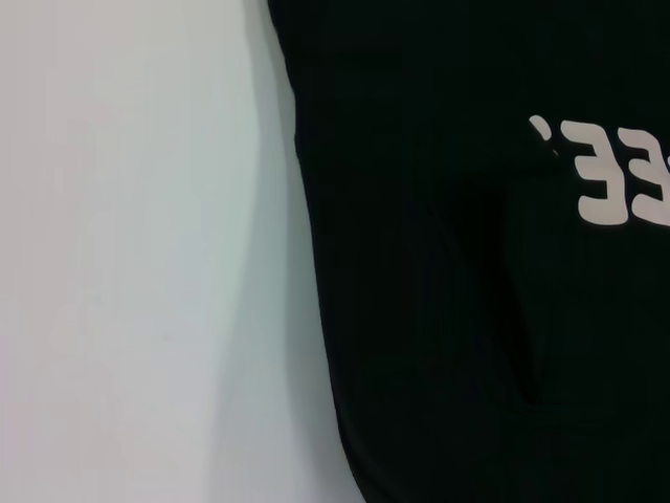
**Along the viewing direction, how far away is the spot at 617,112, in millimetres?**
331 millimetres

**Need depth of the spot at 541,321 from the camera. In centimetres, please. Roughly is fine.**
25 centimetres

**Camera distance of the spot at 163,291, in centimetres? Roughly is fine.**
20 centimetres

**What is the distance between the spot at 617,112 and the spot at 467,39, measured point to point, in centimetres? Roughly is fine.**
10 centimetres

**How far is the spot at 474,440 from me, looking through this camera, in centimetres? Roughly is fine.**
22 centimetres

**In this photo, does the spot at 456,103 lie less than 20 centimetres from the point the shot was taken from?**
no

